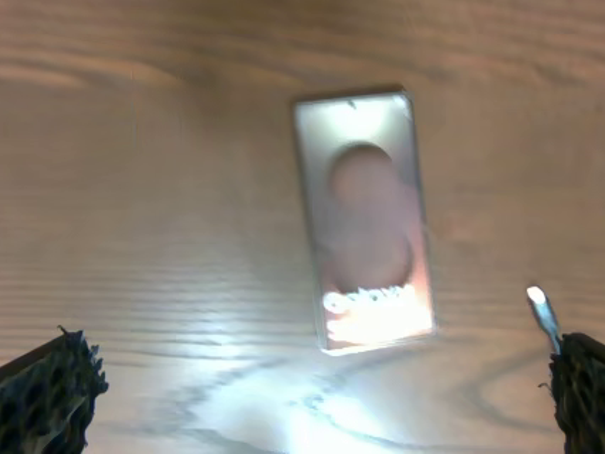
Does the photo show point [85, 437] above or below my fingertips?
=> Below.
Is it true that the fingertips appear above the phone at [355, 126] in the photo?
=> No.
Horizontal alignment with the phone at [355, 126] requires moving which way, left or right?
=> Right.
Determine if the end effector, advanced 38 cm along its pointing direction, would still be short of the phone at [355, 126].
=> No.
